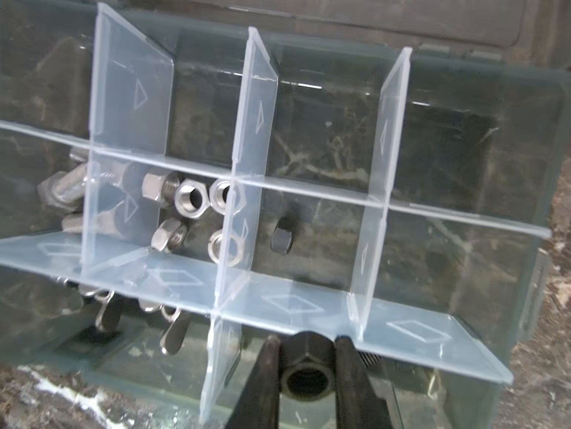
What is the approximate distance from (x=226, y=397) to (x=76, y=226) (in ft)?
0.48

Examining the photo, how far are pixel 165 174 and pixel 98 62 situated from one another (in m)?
0.06

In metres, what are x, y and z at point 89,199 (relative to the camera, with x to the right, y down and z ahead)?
(-0.097, -0.007, 0.134)

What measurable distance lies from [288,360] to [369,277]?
5.2cm

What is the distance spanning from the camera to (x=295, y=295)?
0.16 m

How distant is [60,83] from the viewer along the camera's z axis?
19.7 cm

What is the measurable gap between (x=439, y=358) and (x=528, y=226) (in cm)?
6.9

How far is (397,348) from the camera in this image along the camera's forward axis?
0.12 metres

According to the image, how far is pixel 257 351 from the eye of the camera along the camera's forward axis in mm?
190

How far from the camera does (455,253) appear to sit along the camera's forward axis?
15.9 centimetres

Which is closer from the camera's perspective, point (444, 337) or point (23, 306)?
point (444, 337)

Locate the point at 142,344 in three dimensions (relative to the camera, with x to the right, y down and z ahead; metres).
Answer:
(-0.100, 0.086, 0.190)

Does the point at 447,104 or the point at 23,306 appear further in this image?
the point at 23,306

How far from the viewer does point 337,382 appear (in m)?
0.08

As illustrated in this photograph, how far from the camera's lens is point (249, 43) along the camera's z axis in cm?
11.2

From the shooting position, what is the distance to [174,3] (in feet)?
0.57

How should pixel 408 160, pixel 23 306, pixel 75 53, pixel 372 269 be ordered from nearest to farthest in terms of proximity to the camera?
1. pixel 372 269
2. pixel 408 160
3. pixel 75 53
4. pixel 23 306

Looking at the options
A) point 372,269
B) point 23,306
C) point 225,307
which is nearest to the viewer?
point 372,269

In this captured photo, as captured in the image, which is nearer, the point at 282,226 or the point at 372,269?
the point at 372,269

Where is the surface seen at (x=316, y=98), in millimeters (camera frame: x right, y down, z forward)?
(21, -71, 163)

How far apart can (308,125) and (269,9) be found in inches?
2.91

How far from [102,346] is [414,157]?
235 millimetres

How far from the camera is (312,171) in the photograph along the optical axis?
6.68 inches
